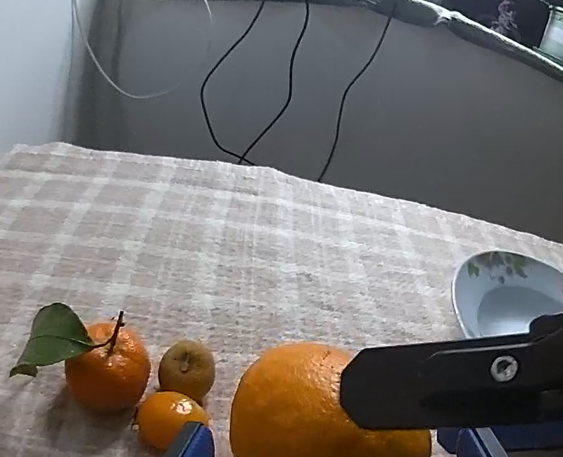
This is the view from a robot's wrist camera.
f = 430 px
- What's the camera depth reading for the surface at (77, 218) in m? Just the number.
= 0.270
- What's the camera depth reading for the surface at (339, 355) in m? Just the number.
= 0.133
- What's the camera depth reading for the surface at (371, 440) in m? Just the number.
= 0.108
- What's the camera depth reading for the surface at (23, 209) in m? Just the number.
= 0.267
